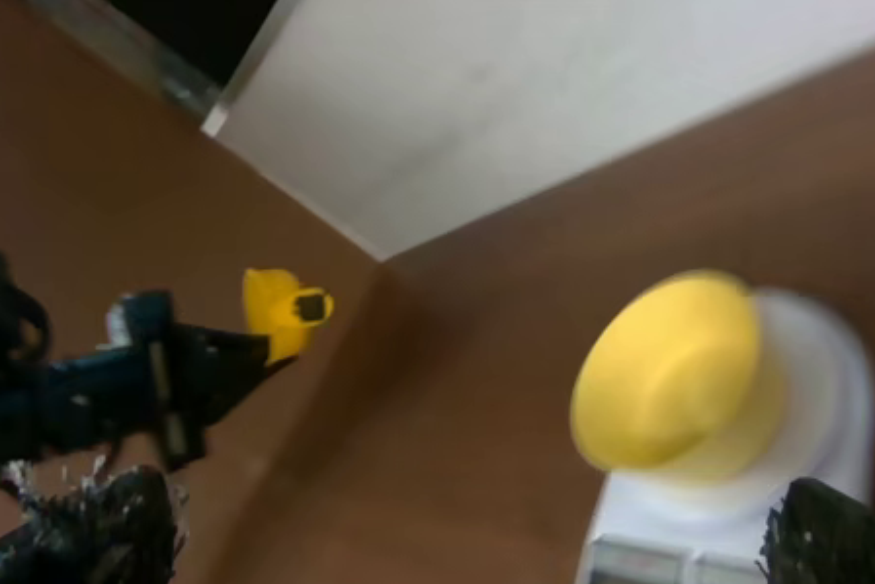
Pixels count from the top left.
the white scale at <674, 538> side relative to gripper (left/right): right
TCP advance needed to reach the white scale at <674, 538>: 181 mm
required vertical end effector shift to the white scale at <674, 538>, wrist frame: 202 mm down
